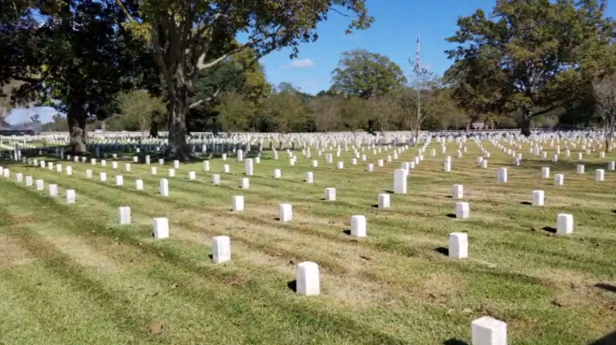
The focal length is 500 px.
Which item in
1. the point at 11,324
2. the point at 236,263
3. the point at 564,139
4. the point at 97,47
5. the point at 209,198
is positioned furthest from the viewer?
the point at 564,139

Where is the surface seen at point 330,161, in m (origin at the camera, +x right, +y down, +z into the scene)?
(0.90, -0.44, 20.56)

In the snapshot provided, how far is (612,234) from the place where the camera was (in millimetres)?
7191

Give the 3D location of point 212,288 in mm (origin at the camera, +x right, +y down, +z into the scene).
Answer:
(-1013, 1237, 5344)

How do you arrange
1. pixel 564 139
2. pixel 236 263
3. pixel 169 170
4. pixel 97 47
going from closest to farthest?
pixel 236 263 < pixel 169 170 < pixel 97 47 < pixel 564 139

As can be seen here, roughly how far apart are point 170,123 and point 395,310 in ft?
70.5

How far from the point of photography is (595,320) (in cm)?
431

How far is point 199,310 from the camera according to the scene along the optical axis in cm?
475

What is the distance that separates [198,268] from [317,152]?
21.3 metres

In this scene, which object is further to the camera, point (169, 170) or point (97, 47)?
point (97, 47)

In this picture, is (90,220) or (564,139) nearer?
(90,220)

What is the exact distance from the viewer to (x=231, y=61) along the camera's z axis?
156 feet

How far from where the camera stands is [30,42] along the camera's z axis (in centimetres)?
2141

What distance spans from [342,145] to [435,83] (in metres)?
9.22

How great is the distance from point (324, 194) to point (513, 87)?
43.4m

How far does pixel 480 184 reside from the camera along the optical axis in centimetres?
1313

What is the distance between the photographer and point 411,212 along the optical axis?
9328 millimetres

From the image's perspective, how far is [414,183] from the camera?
1357 centimetres

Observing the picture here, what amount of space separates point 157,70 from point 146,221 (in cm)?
2074

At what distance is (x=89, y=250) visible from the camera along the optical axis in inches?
276

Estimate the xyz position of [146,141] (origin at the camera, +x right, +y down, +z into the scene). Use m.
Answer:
(-13.43, -2.57, 41.97)

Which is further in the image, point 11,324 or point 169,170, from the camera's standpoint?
point 169,170

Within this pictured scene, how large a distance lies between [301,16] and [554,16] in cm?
3485
